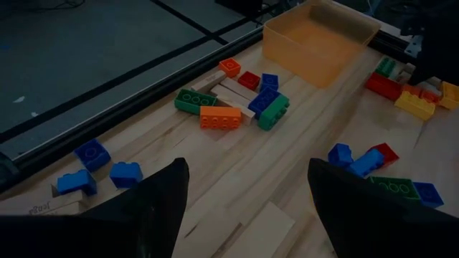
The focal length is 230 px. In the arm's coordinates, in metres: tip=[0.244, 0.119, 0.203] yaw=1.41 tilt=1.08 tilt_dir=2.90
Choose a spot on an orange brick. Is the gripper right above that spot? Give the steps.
Orange brick: pixel (220, 117)
Going straight down, the gripper lands: below the image
Offset right in the image ≈ -0.004 m
Offset up in the image ≈ 0.201 m
Image right, in the arm's axes = (cos(yaw), sin(yaw)) = (cos(1.41), sin(1.41)) = (0.160, 0.987)
Image up, in the arm's axes = (-sin(yaw), cos(yaw)) = (-0.987, 0.160)
Move = offset right × image right + offset up × image up = -0.004 × (0.160, 0.987) + 0.201 × (-0.987, 0.160) = (-0.199, 0.028) m
Goal = tip + move = (0.244, 0.119) + (-0.199, 0.028) = (0.045, 0.147) m
Distance to move = √((-0.199)² + 0.028²) = 0.201 m
Lined up (within 0.02 m)? 0.201 ≥ 0.02, so no
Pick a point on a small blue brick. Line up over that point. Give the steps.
Small blue brick: pixel (77, 181)
Going straight down, the gripper lands: below the image
Offset right in the image ≈ -0.171 m
Offset up in the image ≈ 0.080 m
Image right, in the arm's axes = (cos(yaw), sin(yaw)) = (cos(1.41), sin(1.41)) = (0.160, 0.987)
Image up, in the arm's axes = (-sin(yaw), cos(yaw)) = (-0.987, 0.160)
Move = offset right × image right + offset up × image up = -0.171 × (0.160, 0.987) + 0.080 × (-0.987, 0.160) = (-0.106, -0.156) m
Goal = tip + move = (0.244, 0.119) + (-0.106, -0.156) = (0.138, -0.037) m
Distance to move = √((-0.106)² + (-0.156)²) = 0.189 m
Lined up to begin with (within 0.02 m)? 0.189 ≥ 0.02, so no
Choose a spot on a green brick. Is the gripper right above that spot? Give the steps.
Green brick: pixel (190, 99)
Going straight down, the gripper lands: below the image
Offset right in the image ≈ -0.056 m
Offset up in the image ≈ 0.244 m
Image right, in the arm's axes = (cos(yaw), sin(yaw)) = (cos(1.41), sin(1.41)) = (0.160, 0.987)
Image up, in the arm's axes = (-sin(yaw), cos(yaw)) = (-0.987, 0.160)
Move = offset right × image right + offset up × image up = -0.056 × (0.160, 0.987) + 0.244 × (-0.987, 0.160) = (-0.250, -0.016) m
Goal = tip + move = (0.244, 0.119) + (-0.250, -0.016) = (-0.006, 0.103) m
Distance to move = √((-0.250)² + (-0.016)²) = 0.251 m
Lined up (within 0.02 m)? 0.251 ≥ 0.02, so no
